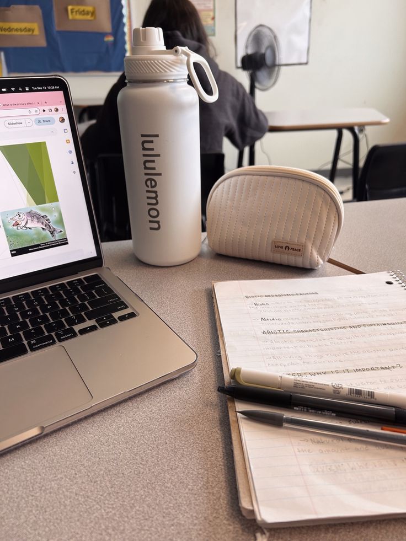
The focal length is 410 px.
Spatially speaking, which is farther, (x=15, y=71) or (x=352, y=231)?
(x=15, y=71)

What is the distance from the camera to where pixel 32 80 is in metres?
0.46

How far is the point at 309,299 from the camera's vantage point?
0.46 metres

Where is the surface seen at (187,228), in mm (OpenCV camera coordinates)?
(-22, -58, 555)

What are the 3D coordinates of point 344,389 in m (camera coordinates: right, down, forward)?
(0.11, 0.09, 0.31)

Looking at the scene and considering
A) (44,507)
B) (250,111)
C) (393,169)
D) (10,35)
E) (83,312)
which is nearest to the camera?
(44,507)

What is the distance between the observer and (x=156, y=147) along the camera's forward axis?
0.50 meters

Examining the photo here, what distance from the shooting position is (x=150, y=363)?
14.4 inches

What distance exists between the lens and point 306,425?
298mm

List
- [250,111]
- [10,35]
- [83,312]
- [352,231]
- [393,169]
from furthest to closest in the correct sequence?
[10,35], [250,111], [393,169], [352,231], [83,312]

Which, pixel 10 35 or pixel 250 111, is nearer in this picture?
pixel 250 111

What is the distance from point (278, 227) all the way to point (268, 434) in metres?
0.31

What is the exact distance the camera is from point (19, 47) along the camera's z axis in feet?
8.11

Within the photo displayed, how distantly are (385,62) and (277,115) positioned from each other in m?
1.40

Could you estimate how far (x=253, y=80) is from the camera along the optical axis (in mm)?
2367

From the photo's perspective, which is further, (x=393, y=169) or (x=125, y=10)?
(x=125, y=10)

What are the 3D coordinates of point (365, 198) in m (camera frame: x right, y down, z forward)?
(0.52, -0.23, 1.30)

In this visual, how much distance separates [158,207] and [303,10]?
287 cm

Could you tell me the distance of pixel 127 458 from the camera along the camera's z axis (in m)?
0.29

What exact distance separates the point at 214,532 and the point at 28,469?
14 centimetres

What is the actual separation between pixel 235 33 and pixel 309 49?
0.55 meters

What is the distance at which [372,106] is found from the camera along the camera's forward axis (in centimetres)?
312

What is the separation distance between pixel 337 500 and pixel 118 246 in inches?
19.5
